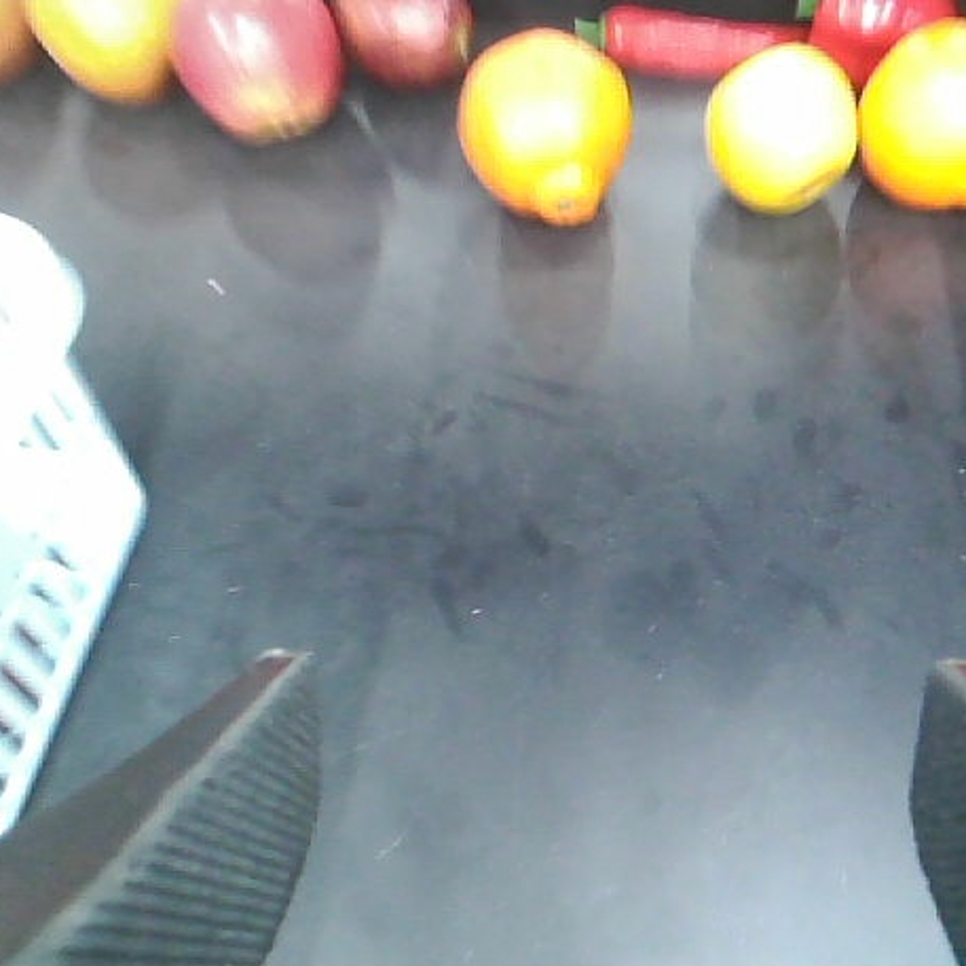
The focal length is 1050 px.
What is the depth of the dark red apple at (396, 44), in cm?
63.2
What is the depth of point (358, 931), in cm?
38.8
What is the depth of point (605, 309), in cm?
57.9
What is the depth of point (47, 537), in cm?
41.3
